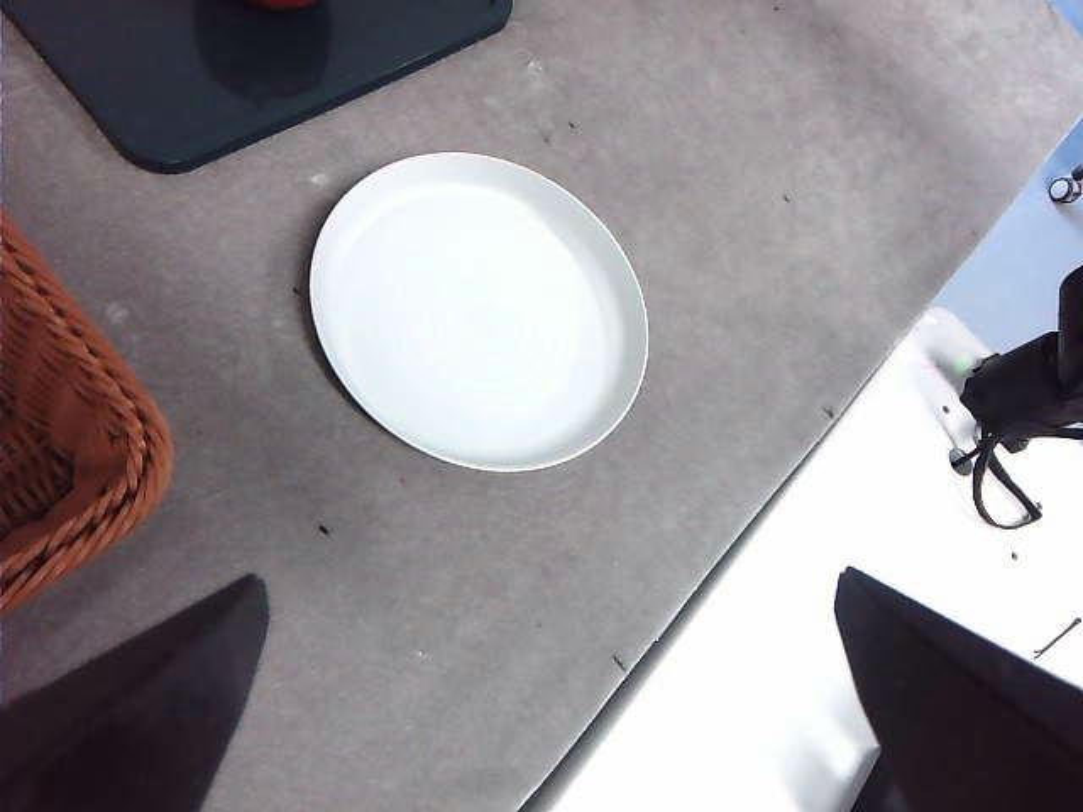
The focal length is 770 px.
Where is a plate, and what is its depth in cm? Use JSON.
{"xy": [478, 308], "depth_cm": 42.4}
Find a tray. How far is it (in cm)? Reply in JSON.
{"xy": [154, 87], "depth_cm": 39.3}
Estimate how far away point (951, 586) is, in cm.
48.5
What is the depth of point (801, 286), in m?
0.530
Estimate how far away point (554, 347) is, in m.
0.435
